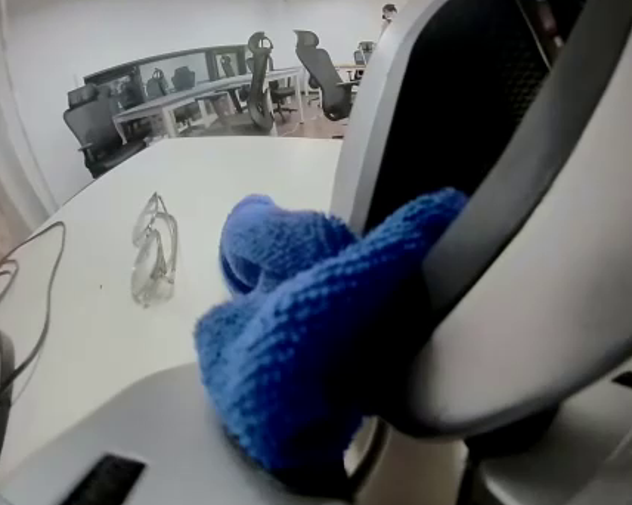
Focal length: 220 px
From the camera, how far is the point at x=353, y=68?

around 305.5 cm

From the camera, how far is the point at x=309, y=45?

around 155.5 cm

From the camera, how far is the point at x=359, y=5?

around 260.2 cm

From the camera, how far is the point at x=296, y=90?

around 307.0 cm

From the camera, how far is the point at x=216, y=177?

around 27.7 cm

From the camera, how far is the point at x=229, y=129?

around 164.5 cm

